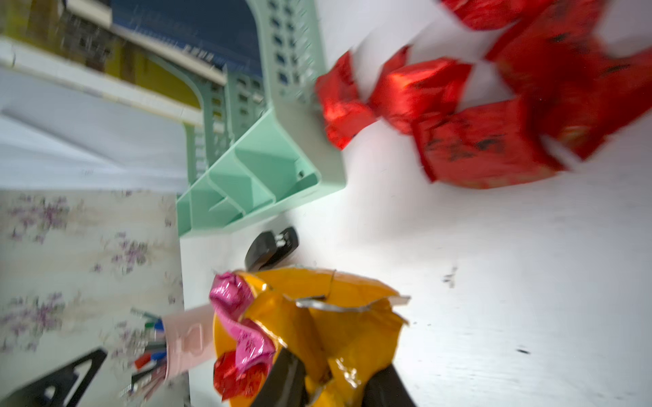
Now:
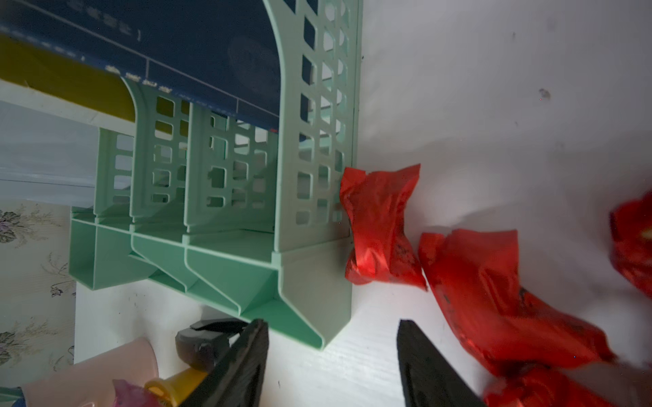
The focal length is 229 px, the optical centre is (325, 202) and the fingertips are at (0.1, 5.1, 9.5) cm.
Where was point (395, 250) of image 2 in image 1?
[349, 97]
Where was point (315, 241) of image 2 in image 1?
[299, 109]
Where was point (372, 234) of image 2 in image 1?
[334, 96]
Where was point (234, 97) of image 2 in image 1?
[245, 58]
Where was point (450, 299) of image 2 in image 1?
[384, 106]
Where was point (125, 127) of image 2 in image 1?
[198, 116]
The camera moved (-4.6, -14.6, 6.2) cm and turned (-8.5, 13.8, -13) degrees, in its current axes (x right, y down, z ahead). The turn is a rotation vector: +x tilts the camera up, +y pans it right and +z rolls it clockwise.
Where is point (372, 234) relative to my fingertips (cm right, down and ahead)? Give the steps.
Match in image 1: (334, 96)
Lens distortion: small
With the camera's turn undone = (334, 96) rotated by (8.5, -13.8, 13) degrees = (307, 49)
Disparity in y = 49 - 234 = -185 px
Pixels from centre = 49 - 202 = -153 px
Depth = (focal length * move down - pixels from centre * move ahead) / disparity = (229 * (-14.6) - (-153) * 6.2) / (-185) = (-3343.4 - (-948.6)) / (-185) = -2394.8 / (-185) = 12.9 cm
Right of the camera = (x - centre x) * depth / focal length = (372 - 325) * 12.9 / 229 = 2.6 cm
Down from the camera = (y - centre y) * depth / focal length = (234 - 202) * 12.9 / 229 = 1.8 cm
Offset = (right, down, depth) - fingertips = (2.6, 1.8, 12.9) - (0.1, 5.1, 9.5) = (2.5, -3.3, 3.4) cm
Between the fingers? no
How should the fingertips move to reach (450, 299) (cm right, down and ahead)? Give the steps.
Match in image 1: (384, 106)
Lens distortion: small
With the camera's turn undone = (384, 106) rotated by (8.5, -13.8, 13) degrees = (354, 79)
Disparity in y = 79 - 299 = -220 px
Pixels from centre = 79 - 202 = -123 px
Depth = (focal length * move down - pixels from centre * move ahead) / disparity = (229 * (-14.6) - (-123) * 6.2) / (-220) = (-3343.4 - (-762.6)) / (-220) = -2580.8 / (-220) = 11.7 cm
Right of the camera ≈ 6.4 cm
Down from the camera ≈ 4.6 cm
Offset = (right, down, depth) - fingertips = (6.4, 4.6, 11.7) - (0.1, 5.1, 9.5) = (6.3, -0.5, 2.2) cm
Between the fingers? no
